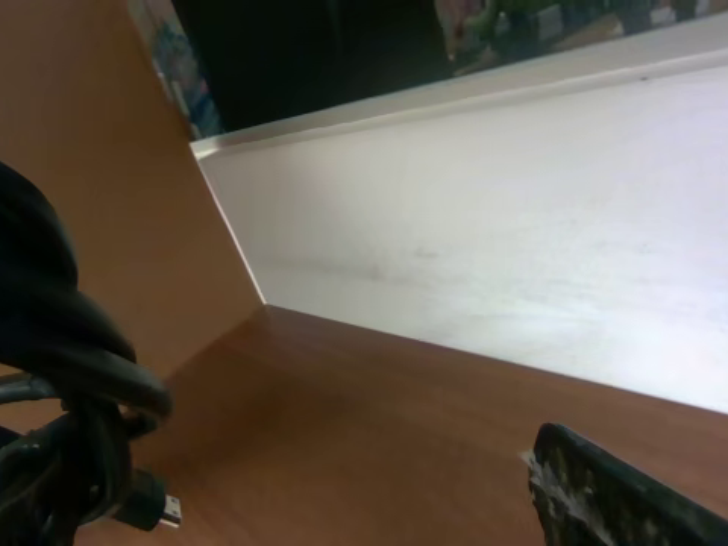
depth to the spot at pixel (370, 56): 73.6 cm
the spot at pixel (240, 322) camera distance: 110.5 cm
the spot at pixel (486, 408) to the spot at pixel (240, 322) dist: 62.7 cm
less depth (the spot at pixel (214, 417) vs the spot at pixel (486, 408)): the spot at pixel (486, 408)
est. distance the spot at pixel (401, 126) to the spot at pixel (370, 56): 17.5 cm
